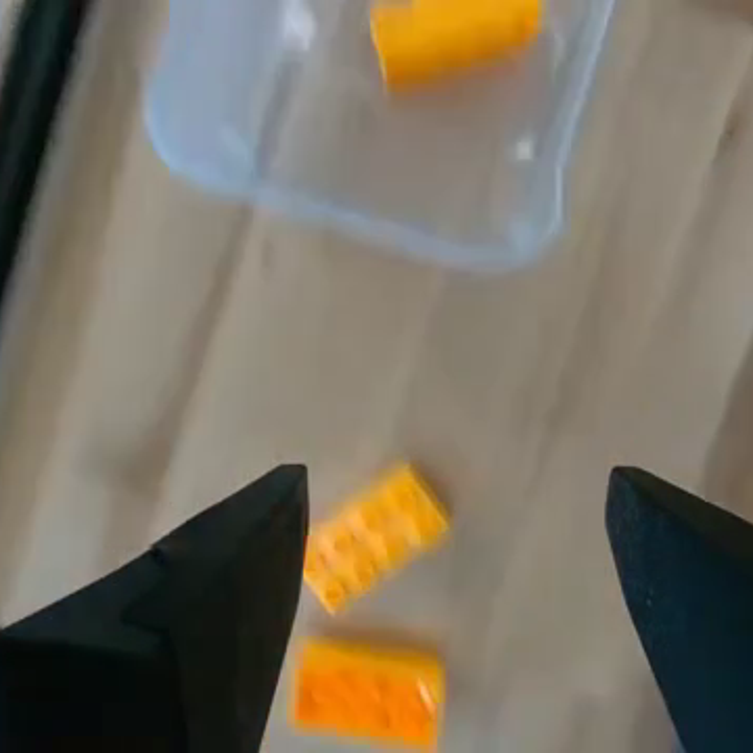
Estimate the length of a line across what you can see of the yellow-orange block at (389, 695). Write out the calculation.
True size ~ 6.4 cm
Edges: (296, 683), (441, 702)
Size in the image = sqrt((441 - 296)**2 + (702 - 683)**2) = 146 px
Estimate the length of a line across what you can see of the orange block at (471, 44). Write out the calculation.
True size ~ 6.2 cm
Edges: (375, 44), (526, 44)
Size in the image = 526 - 375 = 151 px
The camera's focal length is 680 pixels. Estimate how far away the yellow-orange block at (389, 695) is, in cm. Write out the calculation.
Distance = focal length * true size / size in the image = 680 * 6.4 / 146 = 29.8 cm
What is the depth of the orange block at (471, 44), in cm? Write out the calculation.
Distance = focal length * true size / size in the image = 680 * 6.2 / 151 = 27.9 cm
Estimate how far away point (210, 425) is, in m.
0.31
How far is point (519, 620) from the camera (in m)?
0.31
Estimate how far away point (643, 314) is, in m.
0.29
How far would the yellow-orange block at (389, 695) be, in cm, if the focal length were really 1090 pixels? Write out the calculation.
Distance = focal length * true size / size in the image = 1090 * 6.4 / 146 = 47.8 cm
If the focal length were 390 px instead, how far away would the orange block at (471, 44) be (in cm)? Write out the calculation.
Distance = focal length * true size / size in the image = 390 * 6.2 / 151 = 16.0 cm
